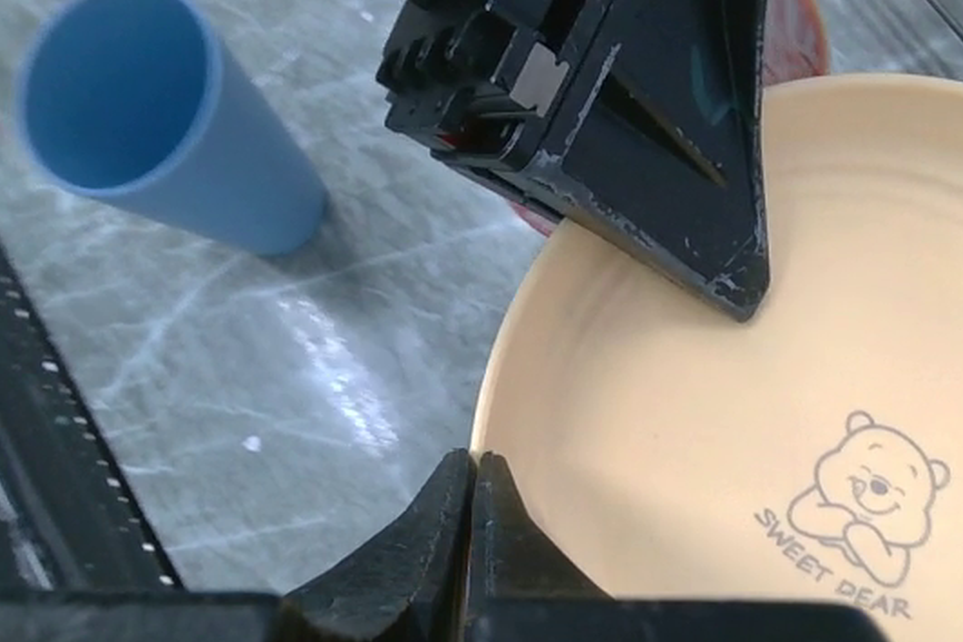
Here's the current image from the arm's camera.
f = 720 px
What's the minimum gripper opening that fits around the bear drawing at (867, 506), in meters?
Approximately 0.033 m
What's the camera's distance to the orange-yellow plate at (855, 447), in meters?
Approximately 0.187 m
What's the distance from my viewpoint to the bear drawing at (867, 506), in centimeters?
Approximately 18.4 cm
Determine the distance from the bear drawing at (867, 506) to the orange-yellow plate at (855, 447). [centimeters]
Approximately 1.6 cm
